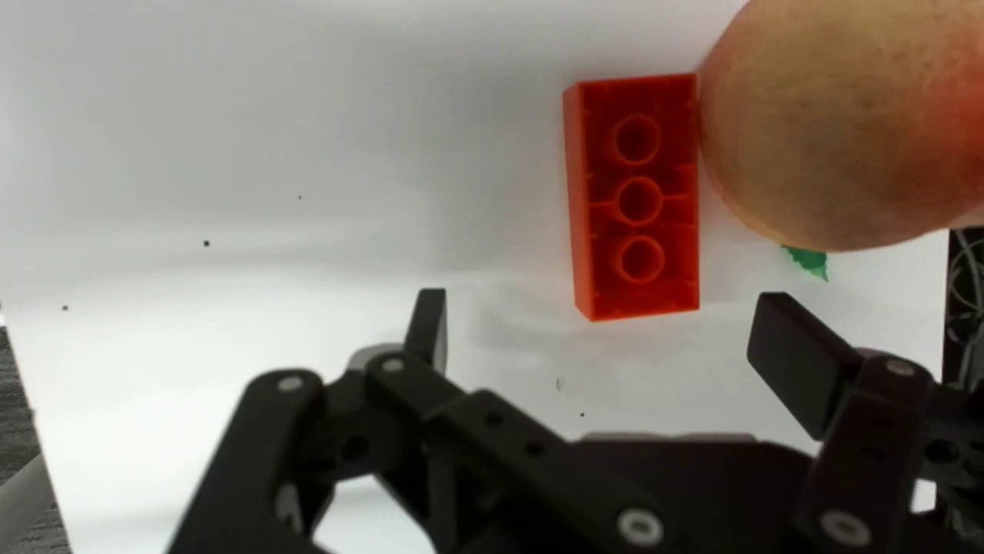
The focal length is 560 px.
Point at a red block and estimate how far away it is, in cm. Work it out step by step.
Position in the image: (630, 116)
Opposite edges: (628, 79), (643, 315)
Size in pixels = √((643 - 628)² + (315 - 79)²) = 236 px
Real size ≈ 6.4 cm
Distance from the camera = focal length × real size / size in pixels = 560 × 6.4 / 236 = 15.2 cm
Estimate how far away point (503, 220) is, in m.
0.17
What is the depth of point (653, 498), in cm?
7.4
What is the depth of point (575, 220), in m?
0.17
